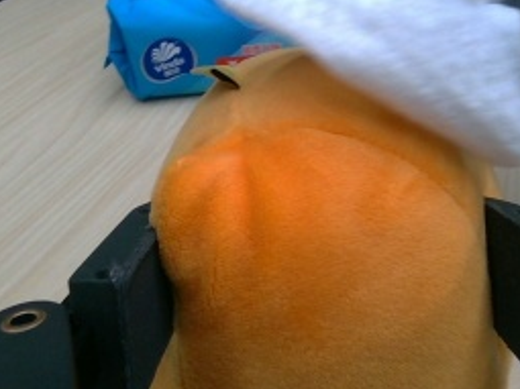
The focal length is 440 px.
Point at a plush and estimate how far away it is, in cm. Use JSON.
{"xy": [317, 216], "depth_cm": 7.5}
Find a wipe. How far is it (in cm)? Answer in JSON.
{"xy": [396, 17], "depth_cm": 8.5}
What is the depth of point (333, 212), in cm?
7.6
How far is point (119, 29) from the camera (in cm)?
28.0
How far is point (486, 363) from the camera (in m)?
0.085
